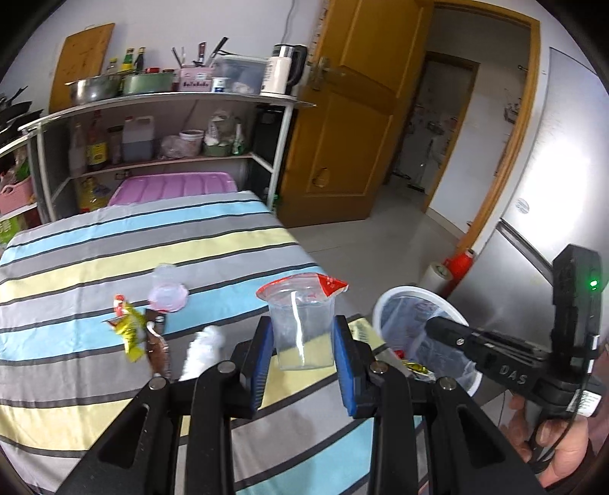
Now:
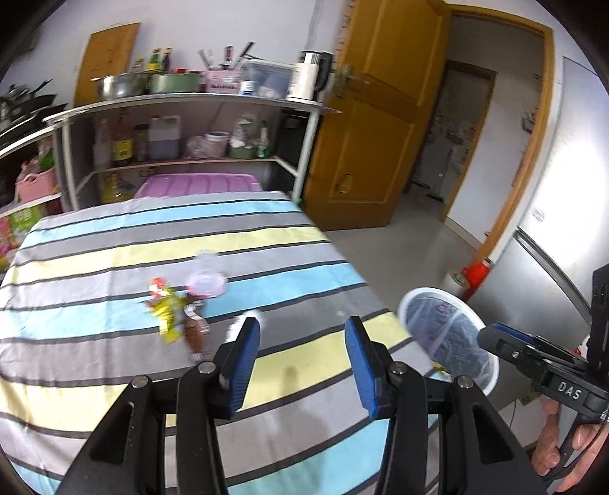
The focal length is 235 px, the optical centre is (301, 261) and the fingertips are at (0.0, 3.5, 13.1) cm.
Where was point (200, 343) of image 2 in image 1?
[162, 361]
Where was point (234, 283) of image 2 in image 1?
[196, 295]
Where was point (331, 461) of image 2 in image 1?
[321, 465]
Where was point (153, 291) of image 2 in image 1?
[116, 308]
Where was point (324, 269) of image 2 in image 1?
[292, 274]
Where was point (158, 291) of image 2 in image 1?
[120, 308]
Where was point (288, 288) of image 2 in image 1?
[251, 298]
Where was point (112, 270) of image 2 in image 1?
[80, 287]
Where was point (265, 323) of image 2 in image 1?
[225, 338]
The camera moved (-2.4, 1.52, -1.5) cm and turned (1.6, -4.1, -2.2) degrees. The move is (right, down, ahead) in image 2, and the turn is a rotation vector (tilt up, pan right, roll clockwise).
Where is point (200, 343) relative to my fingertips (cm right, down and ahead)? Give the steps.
Same point in image 1: (162, 361)
Lens distortion: too large to triangulate
Depth by eye ≈ 18.7 cm
Right of the camera ≈ -9.0 cm
Down from the camera ≈ 7.3 cm
Offset = (right, down, depth) - fingertips = (-9.0, 7.3, 18.7) - (0.0, 3.5, 13.1) = (-9.0, 3.8, 5.6) cm
Between the fingers? no
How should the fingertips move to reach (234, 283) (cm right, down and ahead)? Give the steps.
Same point in image 1: (196, 295)
Lens distortion: too large to triangulate
Depth by eye ≈ 27.1 cm
Right of the camera ≈ -7.9 cm
Down from the camera ≈ 2.7 cm
Offset = (right, down, depth) - fingertips = (-7.9, 2.7, 27.1) - (0.0, 3.5, 13.1) = (-7.9, -0.8, 14.0) cm
Between the fingers? no
